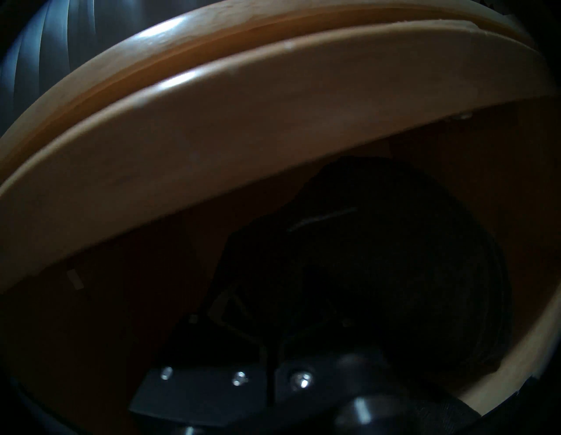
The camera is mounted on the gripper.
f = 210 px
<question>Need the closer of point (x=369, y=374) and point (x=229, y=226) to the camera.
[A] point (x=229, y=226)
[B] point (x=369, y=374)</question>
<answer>B</answer>
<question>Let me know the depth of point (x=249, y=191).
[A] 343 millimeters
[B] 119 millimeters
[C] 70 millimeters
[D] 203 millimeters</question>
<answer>A</answer>
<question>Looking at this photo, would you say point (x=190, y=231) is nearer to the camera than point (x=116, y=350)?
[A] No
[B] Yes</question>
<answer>A</answer>
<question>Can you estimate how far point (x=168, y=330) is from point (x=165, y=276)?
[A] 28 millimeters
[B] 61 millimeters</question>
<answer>B</answer>
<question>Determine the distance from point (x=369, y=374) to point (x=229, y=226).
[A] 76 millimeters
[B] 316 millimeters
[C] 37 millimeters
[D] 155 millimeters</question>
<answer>B</answer>
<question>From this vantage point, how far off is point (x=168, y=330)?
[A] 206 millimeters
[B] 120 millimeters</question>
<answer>A</answer>
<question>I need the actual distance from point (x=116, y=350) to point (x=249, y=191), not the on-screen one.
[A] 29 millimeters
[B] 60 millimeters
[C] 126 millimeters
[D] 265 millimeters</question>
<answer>D</answer>
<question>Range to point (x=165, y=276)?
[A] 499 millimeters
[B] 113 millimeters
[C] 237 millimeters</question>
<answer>C</answer>
